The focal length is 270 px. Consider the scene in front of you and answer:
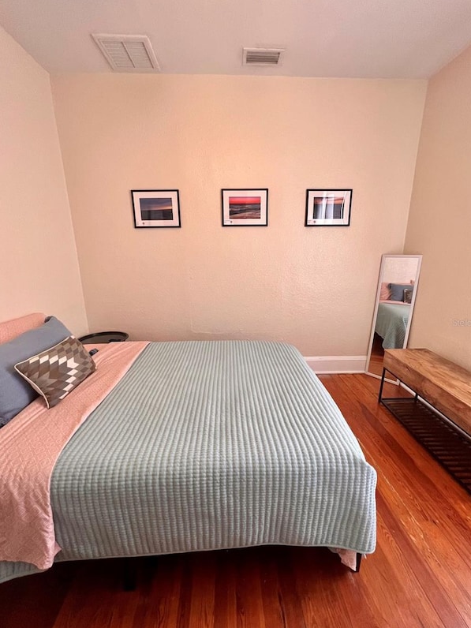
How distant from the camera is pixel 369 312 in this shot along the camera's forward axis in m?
2.87

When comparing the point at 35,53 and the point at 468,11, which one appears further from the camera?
the point at 35,53

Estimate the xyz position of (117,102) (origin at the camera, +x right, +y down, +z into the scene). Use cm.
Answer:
(-98, -177, 237)

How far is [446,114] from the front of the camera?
2189mm

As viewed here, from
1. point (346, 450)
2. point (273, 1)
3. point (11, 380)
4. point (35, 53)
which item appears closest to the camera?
point (346, 450)

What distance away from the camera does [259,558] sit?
1.22 m

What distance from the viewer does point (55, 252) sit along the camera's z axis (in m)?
2.32

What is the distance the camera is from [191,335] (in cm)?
288

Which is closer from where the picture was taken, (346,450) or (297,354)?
(346,450)

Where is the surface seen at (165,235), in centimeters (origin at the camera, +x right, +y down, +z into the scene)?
(-66, -73, 263)

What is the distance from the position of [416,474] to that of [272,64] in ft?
10.2

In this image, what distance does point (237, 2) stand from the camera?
1.67m

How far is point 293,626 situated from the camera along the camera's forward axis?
3.27 feet

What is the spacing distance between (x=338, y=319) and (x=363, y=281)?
463 millimetres

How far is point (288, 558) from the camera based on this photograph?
1221mm

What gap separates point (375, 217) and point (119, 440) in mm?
2779

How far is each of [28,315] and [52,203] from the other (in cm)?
100

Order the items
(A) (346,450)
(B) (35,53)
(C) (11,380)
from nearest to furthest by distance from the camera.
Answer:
(A) (346,450) → (C) (11,380) → (B) (35,53)

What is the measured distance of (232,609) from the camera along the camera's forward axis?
1.05 m

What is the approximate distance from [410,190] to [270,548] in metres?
3.04

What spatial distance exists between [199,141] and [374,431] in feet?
9.15

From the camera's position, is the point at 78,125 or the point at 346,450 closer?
the point at 346,450

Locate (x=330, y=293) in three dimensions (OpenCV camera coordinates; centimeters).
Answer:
(98, -21, 282)
